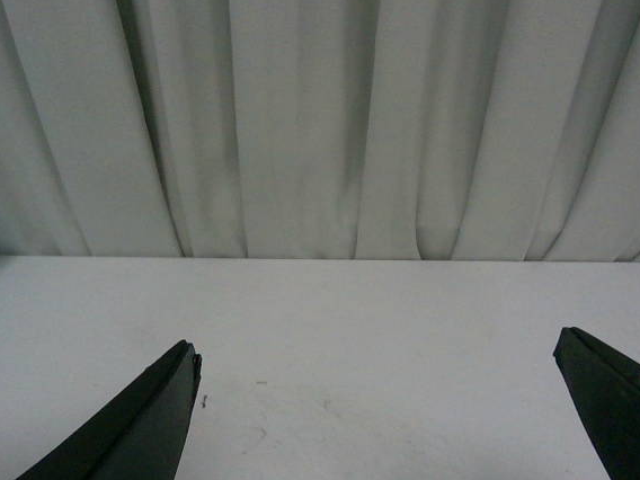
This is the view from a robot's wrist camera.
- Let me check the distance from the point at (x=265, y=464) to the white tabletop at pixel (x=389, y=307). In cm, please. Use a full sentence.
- Taking depth into account, the point at (x=265, y=464) and the white tabletop at pixel (x=389, y=307) are 23.5 centimeters apart.
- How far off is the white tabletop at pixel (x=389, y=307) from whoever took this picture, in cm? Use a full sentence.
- Seen from the camera, the white tabletop at pixel (x=389, y=307) lies at a depth of 52.6 centimeters.
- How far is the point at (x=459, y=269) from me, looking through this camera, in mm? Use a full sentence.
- The estimated depth of the point at (x=459, y=269) from the camera is 592 millimeters.
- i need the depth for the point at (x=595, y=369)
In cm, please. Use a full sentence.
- Seen from the camera, the point at (x=595, y=369) lies at a depth of 8.7 centimeters.
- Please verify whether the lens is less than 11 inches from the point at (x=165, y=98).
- no
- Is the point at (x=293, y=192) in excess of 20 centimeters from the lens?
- yes
